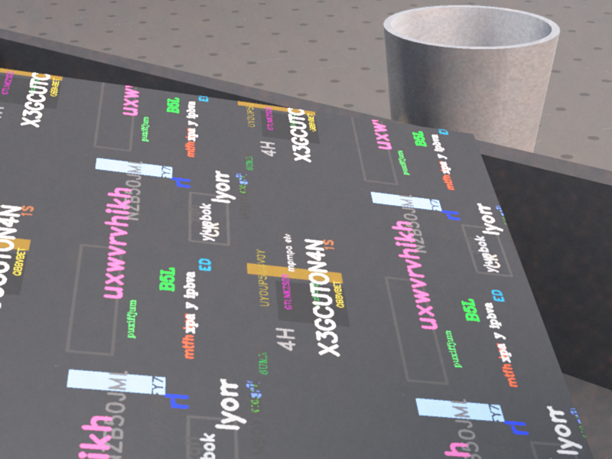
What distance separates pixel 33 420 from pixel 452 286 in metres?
0.10

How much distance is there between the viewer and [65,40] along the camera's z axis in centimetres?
75.4

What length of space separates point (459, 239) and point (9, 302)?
108 millimetres

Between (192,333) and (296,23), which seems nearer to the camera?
(192,333)

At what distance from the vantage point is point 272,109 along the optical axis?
10.90 inches

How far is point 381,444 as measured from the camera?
0.19 m

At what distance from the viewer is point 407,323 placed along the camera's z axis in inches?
8.69

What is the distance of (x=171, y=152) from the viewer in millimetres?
251

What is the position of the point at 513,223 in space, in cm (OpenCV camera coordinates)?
(6.9, -0.2, 33.9)

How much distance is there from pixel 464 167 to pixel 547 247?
74 millimetres

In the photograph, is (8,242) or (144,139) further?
(144,139)

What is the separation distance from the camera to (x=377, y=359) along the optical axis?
0.689 ft

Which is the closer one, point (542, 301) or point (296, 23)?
point (542, 301)

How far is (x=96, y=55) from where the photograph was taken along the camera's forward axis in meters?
0.45

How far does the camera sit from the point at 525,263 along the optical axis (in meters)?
0.34

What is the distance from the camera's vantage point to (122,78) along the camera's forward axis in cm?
43.1

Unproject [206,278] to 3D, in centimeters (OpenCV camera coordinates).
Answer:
(-2.1, 1.1, 21.8)

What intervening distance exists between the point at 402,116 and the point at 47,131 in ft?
0.62

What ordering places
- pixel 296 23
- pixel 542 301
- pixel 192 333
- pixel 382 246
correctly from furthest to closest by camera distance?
pixel 296 23 > pixel 542 301 > pixel 382 246 > pixel 192 333

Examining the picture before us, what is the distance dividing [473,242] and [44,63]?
275mm

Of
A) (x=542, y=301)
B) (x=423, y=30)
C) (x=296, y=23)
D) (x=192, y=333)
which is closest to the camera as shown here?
(x=192, y=333)

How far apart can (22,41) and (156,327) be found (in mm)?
301

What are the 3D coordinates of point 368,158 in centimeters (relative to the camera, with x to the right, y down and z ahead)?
(1.6, -1.9, 26.8)
